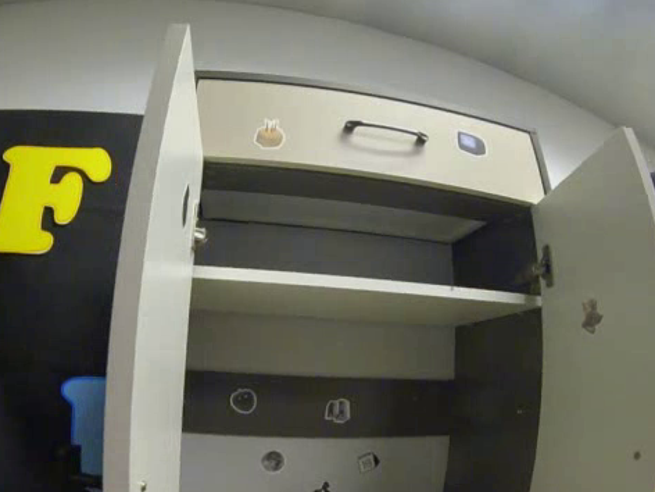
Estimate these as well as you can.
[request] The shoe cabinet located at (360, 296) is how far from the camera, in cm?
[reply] 56.3
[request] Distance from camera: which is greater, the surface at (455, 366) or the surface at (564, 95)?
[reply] surface at (564, 95)
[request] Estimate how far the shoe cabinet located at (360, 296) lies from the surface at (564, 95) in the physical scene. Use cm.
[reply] 270.2
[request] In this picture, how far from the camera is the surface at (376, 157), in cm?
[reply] 58.9
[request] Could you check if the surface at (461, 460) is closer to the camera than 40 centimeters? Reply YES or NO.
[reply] NO
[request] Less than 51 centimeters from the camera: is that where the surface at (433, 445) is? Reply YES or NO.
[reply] NO
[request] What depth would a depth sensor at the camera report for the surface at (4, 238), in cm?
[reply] 75.9
